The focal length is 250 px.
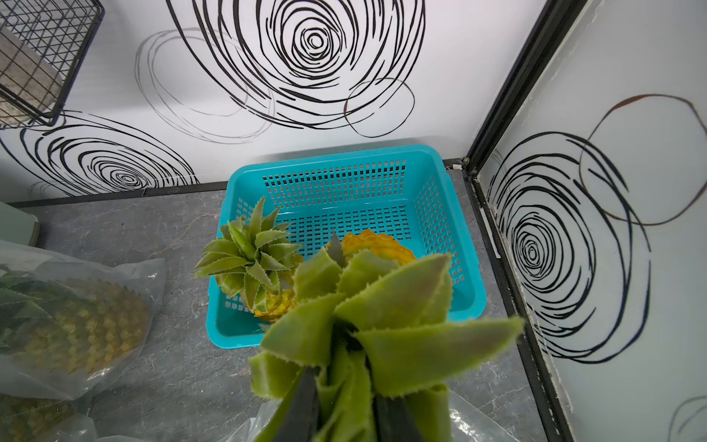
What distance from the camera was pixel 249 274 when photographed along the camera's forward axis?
9.32 inches

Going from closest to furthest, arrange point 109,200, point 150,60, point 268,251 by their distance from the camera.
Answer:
point 268,251
point 150,60
point 109,200

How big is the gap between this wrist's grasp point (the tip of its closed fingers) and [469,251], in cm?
28.5

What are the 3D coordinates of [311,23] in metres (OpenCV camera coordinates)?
(-0.045, -0.238, 0.321)

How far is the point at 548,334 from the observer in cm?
38.9

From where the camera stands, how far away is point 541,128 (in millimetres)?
372

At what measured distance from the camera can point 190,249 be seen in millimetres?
476

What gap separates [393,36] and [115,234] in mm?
618

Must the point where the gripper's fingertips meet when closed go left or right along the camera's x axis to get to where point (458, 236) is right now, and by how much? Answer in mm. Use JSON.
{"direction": "right", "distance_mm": 154}

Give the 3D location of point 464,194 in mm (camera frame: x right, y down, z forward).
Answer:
(232, -47, 485)

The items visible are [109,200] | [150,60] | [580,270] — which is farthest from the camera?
[109,200]

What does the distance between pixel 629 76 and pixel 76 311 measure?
676 mm

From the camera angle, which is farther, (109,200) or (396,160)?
(109,200)

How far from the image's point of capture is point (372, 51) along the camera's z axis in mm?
354

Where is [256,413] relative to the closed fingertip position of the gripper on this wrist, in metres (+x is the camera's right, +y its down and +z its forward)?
(-0.130, 0.209, 0.260)

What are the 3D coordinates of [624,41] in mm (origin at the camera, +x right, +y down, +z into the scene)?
(291, -173, 257)

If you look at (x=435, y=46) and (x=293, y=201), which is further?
(x=293, y=201)

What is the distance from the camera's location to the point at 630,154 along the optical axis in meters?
0.26

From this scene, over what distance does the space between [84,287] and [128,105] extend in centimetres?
27.1

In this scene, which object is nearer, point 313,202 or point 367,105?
point 367,105

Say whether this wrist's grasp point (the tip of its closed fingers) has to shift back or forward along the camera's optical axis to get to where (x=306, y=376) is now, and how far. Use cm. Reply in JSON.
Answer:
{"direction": "back", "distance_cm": 2.7}

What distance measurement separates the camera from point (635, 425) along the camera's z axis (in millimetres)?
273

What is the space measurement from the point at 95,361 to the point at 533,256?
2.206 ft

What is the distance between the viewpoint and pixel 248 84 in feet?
1.27

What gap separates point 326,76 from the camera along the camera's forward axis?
1.252 feet

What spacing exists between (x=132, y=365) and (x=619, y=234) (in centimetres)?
68.9

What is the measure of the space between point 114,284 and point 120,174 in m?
0.29
